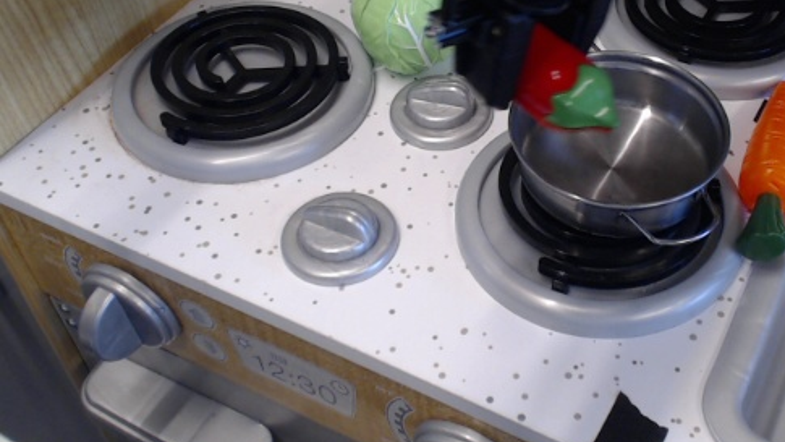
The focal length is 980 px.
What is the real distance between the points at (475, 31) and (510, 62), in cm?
2.0
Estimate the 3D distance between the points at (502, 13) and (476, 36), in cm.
1.9
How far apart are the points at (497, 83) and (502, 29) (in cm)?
2.7
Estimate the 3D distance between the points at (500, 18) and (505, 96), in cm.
4.3
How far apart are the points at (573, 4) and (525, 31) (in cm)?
3.8
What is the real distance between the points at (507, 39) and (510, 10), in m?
0.01
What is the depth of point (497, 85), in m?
0.36
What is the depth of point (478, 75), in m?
0.38
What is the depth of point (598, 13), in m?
0.38
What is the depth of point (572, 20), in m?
0.39
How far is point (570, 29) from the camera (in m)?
0.39
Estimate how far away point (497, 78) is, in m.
0.36
